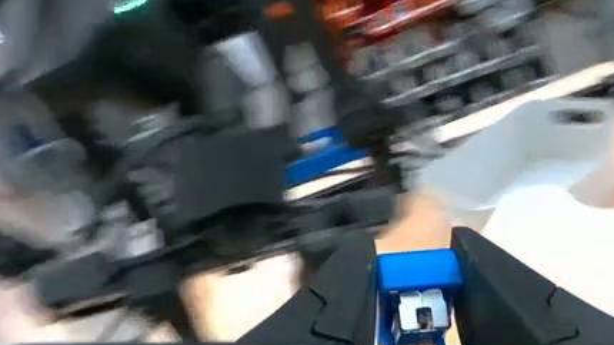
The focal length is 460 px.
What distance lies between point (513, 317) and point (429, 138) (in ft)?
2.052

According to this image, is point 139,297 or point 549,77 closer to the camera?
point 139,297

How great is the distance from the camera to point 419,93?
2216mm

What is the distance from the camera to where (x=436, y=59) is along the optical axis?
2.124 metres

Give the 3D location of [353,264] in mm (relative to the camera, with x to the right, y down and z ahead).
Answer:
(9, 17, 83)

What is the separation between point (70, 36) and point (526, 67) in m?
2.225

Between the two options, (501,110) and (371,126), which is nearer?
(371,126)

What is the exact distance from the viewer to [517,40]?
200.8cm

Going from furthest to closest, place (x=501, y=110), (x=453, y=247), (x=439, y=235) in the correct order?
(x=501, y=110) → (x=439, y=235) → (x=453, y=247)

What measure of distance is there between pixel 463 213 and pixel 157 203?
28.8cm

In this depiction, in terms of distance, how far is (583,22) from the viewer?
3.360 meters

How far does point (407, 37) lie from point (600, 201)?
6.258ft

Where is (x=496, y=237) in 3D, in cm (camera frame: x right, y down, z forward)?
(15.0, 5.2, 34.8)

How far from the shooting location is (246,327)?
0.548 metres

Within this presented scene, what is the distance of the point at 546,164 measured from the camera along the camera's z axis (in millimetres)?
524

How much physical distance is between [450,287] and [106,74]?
0.180m

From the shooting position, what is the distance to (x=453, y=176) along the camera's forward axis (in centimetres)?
50.5

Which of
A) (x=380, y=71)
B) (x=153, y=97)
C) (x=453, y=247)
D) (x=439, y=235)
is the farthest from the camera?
(x=380, y=71)

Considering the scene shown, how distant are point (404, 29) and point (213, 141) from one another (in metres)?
2.147

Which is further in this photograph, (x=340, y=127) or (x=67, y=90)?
(x=340, y=127)

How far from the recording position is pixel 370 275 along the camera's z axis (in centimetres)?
7.8

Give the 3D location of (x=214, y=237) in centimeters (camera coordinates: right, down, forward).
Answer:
(-4.1, 3.0, 21.8)

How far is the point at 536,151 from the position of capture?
0.531 m
